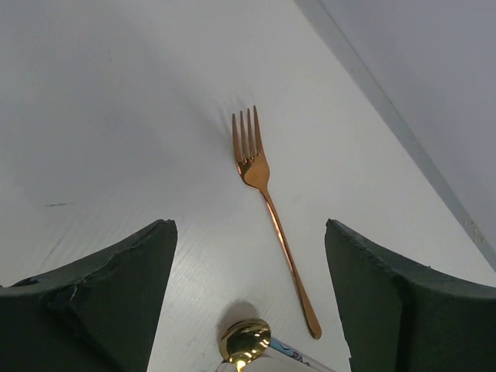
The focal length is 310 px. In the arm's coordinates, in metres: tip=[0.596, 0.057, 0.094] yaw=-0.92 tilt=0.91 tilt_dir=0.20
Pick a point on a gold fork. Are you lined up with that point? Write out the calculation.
Gold fork: pixel (253, 170)
Going straight down, the gripper lands at: (199, 207)
Error right in the picture ≈ 0.041 m
Error up in the picture ≈ 0.026 m
Picture right, in the arm's axes = (cos(yaw), sin(yaw)) = (cos(-0.92), sin(-0.92)) = (0.606, -0.796)
Picture up, in the arm's axes = (-sin(yaw), cos(yaw)) = (0.796, 0.606)
Move = error right × picture right + error up × picture up = 0.041 × (0.606, -0.796) + 0.026 × (0.796, 0.606) = (0.046, -0.017) m
New position = tip + move = (0.596, 0.057) + (0.046, -0.017) = (0.642, 0.040) m
Distance to move = √(0.046² + (-0.017)²) = 0.049 m
Lined up (within 0.02 m)? 0.049 ≥ 0.02, so no
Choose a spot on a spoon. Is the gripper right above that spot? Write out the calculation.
Spoon: pixel (245, 340)
Going straight down, the gripper lands at: (199, 207)
Error right in the picture ≈ 0.029 m
Error up in the picture ≈ -0.099 m
Picture right, in the arm's axes = (cos(yaw), sin(yaw)) = (cos(-0.92), sin(-0.92)) = (0.606, -0.796)
Picture up, in the arm's axes = (-sin(yaw), cos(yaw)) = (0.796, 0.606)
Move = error right × picture right + error up × picture up = 0.029 × (0.606, -0.796) + (-0.099) × (0.796, 0.606) = (-0.061, -0.083) m
New position = tip + move = (0.596, 0.057) + (-0.061, -0.083) = (0.535, -0.026) m
Distance to move = √((-0.061)² + (-0.083)²) = 0.103 m
Lined up (within 0.02 m)? 0.103 ≥ 0.02, so no
